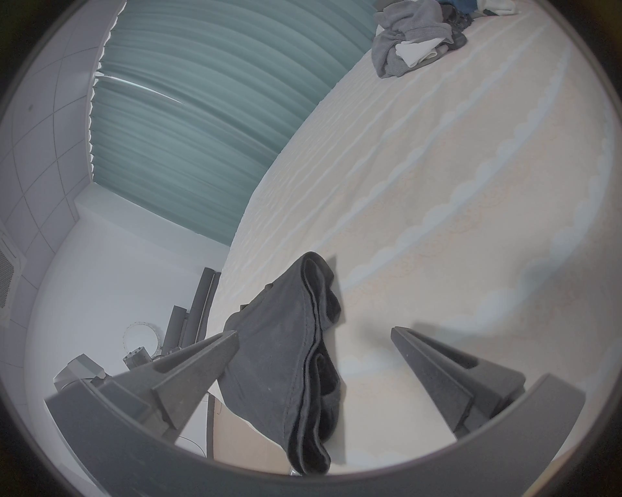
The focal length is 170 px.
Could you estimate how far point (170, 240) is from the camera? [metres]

1.90 meters

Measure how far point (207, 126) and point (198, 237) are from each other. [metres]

1.58 meters

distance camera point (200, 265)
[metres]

2.08 meters

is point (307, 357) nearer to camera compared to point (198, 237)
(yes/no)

yes

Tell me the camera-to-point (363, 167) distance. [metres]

0.21 meters

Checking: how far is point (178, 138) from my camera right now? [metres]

1.21 meters

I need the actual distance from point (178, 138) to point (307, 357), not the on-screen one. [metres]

2.08 meters

